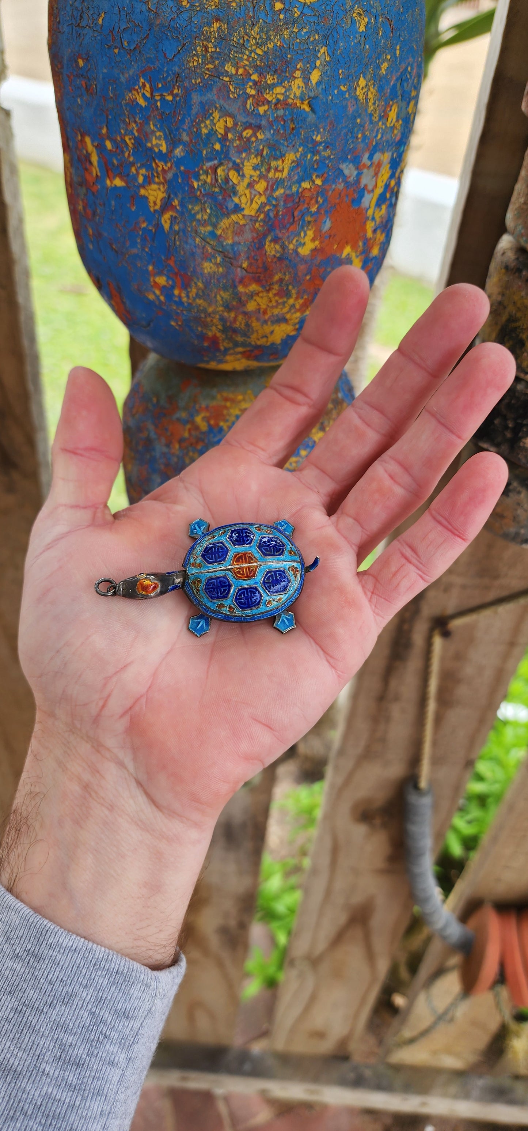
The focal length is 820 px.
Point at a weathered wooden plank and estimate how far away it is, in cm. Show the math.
Location: (222, 921)
Edges: (197, 1041), (269, 767)
Size in pixels = √((269 - 197)² + (1041 - 767)²) = 283 px
Physical size ≈ 15.6 cm
Distance from the camera = focal length × physical size / size in pixels = 820 × 15.6 / 283 = 45.2 cm
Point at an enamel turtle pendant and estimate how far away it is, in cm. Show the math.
Location: (228, 575)
Edges: (95, 588), (316, 566)
Size in pixels = √((316 - 95)² + (588 - 566)²) = 222 px
Physical size ≈ 8.0 cm
Distance from the camera = focal length × physical size / size in pixels = 820 × 8.0 / 222 = 29.5 cm
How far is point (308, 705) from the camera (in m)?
0.280
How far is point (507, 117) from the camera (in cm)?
27.2
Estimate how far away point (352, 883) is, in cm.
44.0
